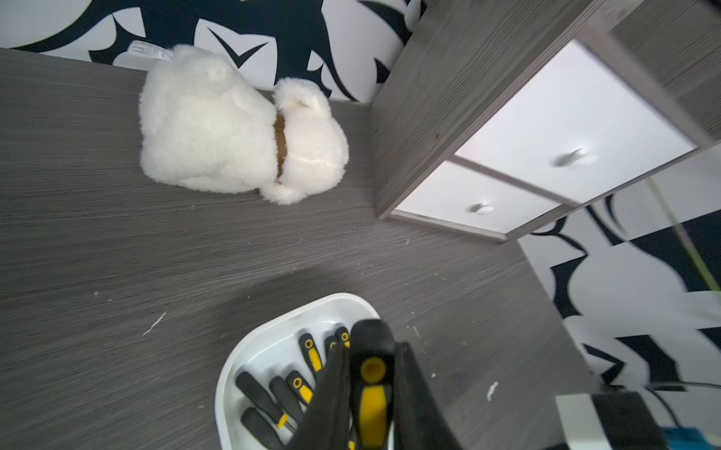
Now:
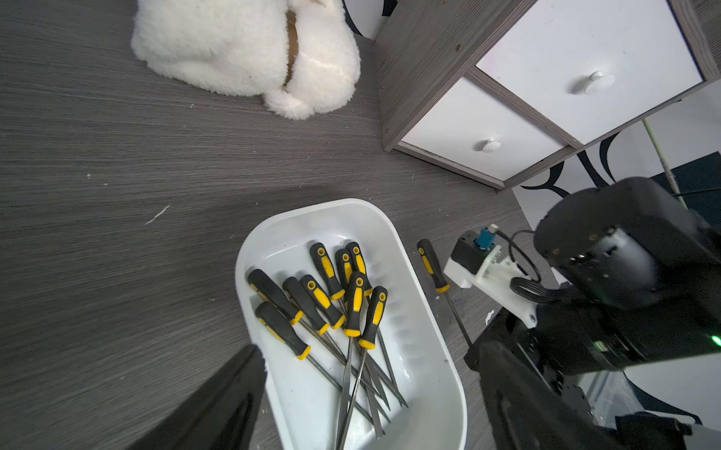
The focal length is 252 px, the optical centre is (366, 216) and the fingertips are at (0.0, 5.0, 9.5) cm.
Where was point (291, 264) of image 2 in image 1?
[280, 358]
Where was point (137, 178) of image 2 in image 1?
[139, 289]
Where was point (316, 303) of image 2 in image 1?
[301, 402]
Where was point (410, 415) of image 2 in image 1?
out of view
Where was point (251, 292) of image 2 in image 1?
[238, 396]
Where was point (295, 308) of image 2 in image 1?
[280, 412]
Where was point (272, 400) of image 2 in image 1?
out of view
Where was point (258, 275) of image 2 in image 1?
[245, 379]
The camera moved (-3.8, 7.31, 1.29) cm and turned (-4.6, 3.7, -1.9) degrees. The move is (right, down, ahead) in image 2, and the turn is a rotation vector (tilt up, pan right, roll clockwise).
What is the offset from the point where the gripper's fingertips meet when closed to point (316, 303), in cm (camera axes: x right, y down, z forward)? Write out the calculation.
In image 1: (301, 402)
Lens distortion: small, but non-square pixels can throw off triangulation
Estimated depth ≈ 25.2 cm
Right of the camera ≈ -5.1 cm
Down from the camera ≈ 8.2 cm
Offset = (right, down, depth) − fingertips = (-5.1, 8.2, 25.2) − (0.0, 5.0, 9.5) = (-5.1, 3.2, 15.7) cm
Between the fingers? no
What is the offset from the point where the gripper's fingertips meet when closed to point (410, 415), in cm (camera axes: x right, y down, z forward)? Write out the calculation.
In image 1: out of view, so can't triangulate
Estimated depth ≈ 26.8 cm
Right of the camera ≈ 4.6 cm
Down from the camera ≈ 19.9 cm
Offset = (right, down, depth) − fingertips = (4.6, 19.9, 26.8) − (0.0, 5.0, 9.5) = (4.6, 14.9, 17.3) cm
Between the fingers? no
